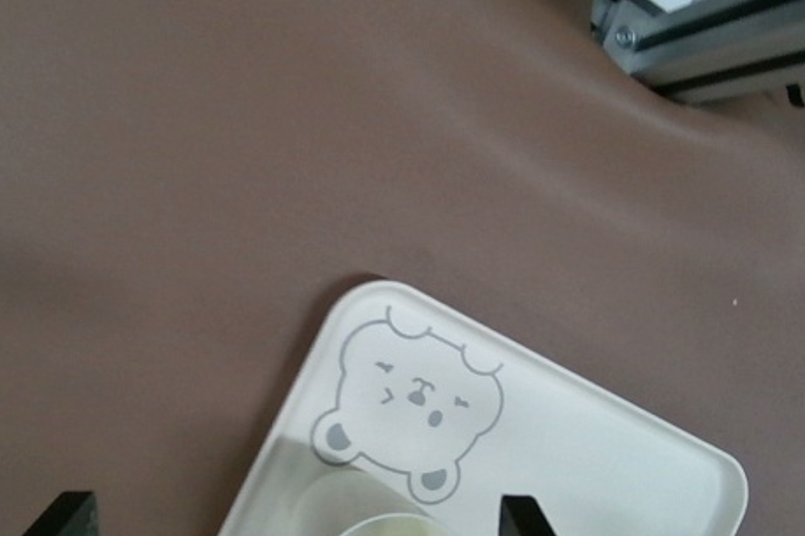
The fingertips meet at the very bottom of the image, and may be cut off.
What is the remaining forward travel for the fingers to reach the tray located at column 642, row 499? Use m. 0.247
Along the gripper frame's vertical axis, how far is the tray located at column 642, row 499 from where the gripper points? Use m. down by 0.099
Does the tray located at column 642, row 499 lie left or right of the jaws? right
